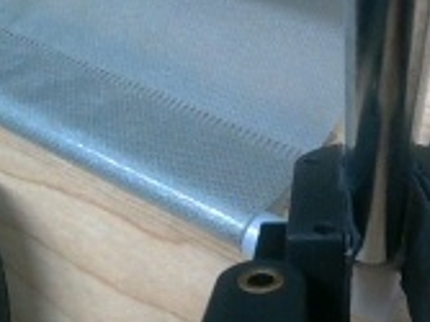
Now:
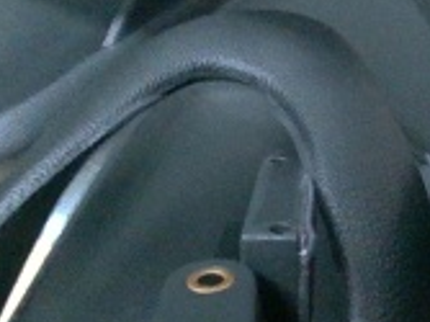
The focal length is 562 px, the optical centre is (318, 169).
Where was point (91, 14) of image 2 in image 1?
out of view
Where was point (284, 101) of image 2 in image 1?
out of view
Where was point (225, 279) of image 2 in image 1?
on the gripper
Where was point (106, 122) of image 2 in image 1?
out of view
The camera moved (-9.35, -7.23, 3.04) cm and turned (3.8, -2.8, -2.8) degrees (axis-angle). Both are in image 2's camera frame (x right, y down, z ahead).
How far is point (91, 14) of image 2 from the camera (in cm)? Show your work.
Match in image 1: out of view, so can't triangulate
Depth ≈ 18.7 cm
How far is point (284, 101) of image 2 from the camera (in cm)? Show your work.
Match in image 1: out of view, so can't triangulate
Depth ≈ 10.3 cm
